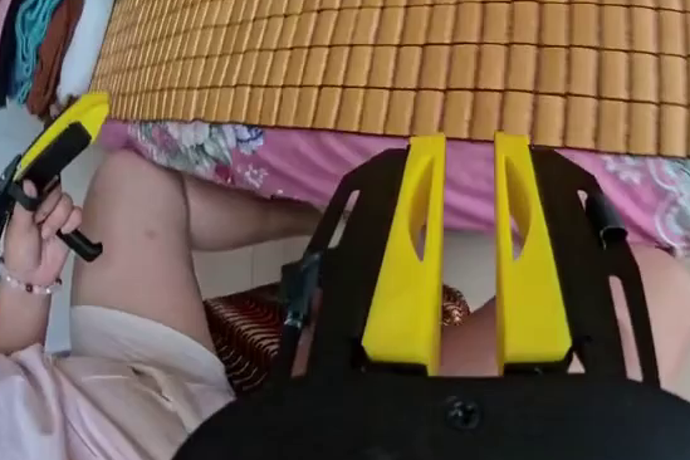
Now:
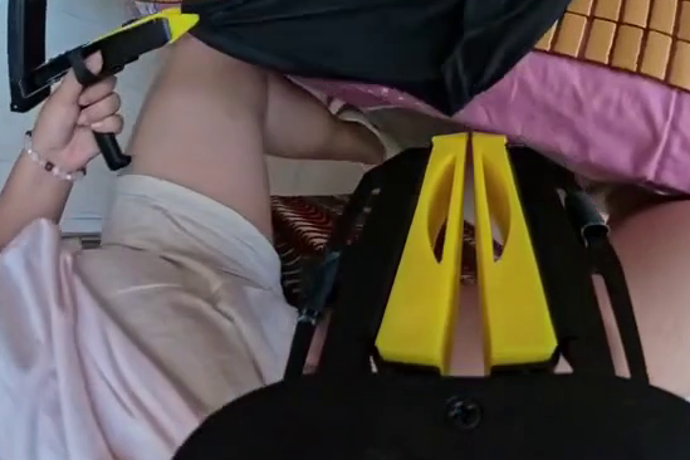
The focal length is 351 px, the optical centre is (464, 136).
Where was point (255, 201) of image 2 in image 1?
[190, 315]
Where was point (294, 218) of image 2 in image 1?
[233, 318]
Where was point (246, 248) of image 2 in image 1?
[187, 357]
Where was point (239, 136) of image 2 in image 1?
[165, 251]
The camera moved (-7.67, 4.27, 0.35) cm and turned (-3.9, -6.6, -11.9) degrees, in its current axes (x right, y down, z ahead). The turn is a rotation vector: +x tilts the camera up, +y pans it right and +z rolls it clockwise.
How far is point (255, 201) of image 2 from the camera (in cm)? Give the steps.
Same point in image 1: (190, 315)
Lens distortion: too large to triangulate
Depth by eye ≈ 34.3 cm
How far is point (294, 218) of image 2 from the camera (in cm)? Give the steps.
Same point in image 1: (233, 318)
Lens distortion: too large to triangulate
Depth by eye ≈ 42.6 cm
